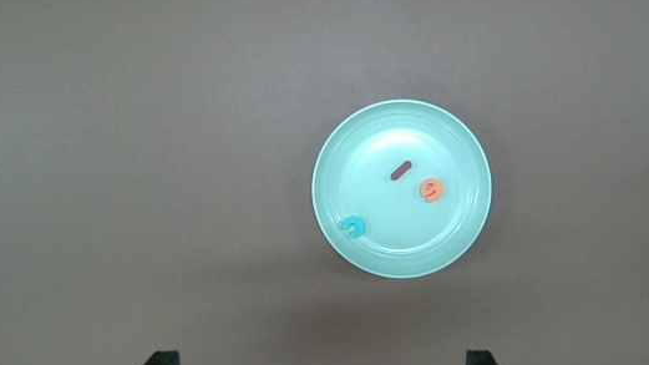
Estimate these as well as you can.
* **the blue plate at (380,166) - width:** 19.7 centimetres
